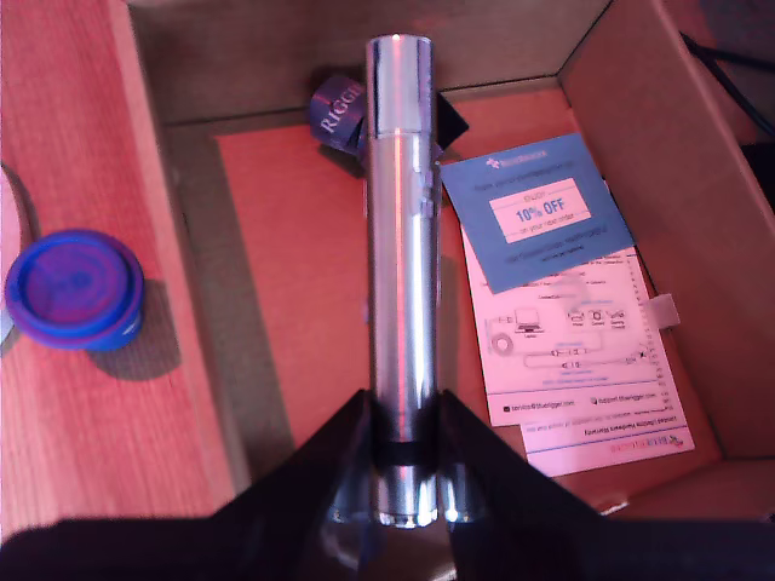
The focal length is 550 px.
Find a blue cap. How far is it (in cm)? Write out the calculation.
Location: (73, 291)
Edge pixels: (72, 349), (77, 229)
Span in pixels = √((77 − 72)² + (349 − 229)²) = 120 px
True span ≈ 3.6 cm
Depth = focal length × true span / span in pixels = 550 × 3.6 / 120 = 16.5 cm
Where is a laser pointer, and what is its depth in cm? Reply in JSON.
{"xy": [402, 243], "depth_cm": 12.6}
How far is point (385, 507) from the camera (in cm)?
12.2
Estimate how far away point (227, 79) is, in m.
0.218
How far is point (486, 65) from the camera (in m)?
0.261
